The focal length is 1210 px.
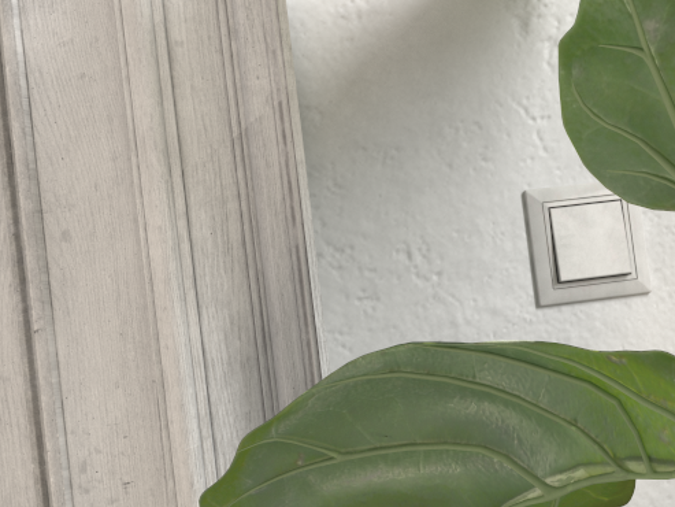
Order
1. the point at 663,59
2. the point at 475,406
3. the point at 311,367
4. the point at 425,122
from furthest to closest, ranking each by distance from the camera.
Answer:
1. the point at 425,122
2. the point at 311,367
3. the point at 475,406
4. the point at 663,59

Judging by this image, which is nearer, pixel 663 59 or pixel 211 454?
pixel 663 59

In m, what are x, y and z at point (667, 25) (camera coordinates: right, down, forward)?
(0.12, -0.08, 0.44)

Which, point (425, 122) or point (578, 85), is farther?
point (425, 122)

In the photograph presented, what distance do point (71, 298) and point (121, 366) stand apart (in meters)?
0.06

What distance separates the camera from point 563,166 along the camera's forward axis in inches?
32.5

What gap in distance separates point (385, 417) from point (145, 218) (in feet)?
0.90

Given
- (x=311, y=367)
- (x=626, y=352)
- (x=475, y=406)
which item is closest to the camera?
(x=626, y=352)

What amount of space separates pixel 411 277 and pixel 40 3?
1.03 ft

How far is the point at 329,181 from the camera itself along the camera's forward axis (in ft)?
2.68

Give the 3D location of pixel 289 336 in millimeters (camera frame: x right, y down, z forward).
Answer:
(-30, 53, 780)

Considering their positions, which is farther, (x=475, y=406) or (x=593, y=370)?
(x=475, y=406)

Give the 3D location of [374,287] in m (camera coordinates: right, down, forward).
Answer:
(0.02, 0.02, 0.81)

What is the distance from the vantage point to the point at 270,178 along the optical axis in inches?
30.9

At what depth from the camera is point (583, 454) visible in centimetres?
53

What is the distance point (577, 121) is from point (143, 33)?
40 centimetres

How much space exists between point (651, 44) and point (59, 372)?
20.6 inches

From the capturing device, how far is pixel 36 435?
87cm

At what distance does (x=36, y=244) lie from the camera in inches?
33.1

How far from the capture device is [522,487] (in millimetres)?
567

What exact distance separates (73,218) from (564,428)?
1.39 feet

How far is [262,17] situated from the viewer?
79cm

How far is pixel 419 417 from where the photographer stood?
23.2 inches
